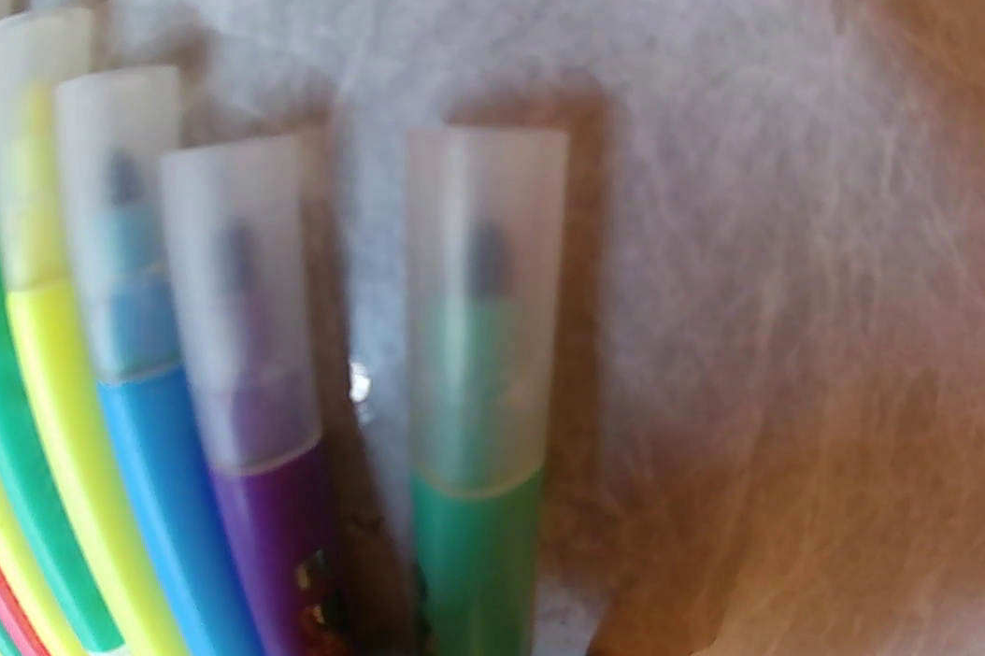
Q: Longest visible extent of the translucent whitish pen cap seen at (484, 192)? No need to be exact. Write numbers in words.
A: thirty-four millimetres
